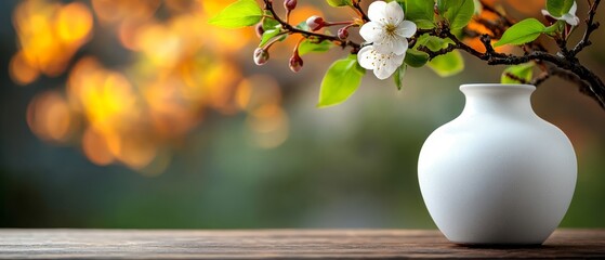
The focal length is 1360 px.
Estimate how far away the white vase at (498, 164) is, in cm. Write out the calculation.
Edge pixels: (495, 83), (495, 244)
Physical span ≈ 14.5 cm
Span in pixels = 244 − 83 = 161 px
Depth = focal length × physical span ÷ span in pixels = 1360 × 14.5 ÷ 161 = 122.5 cm
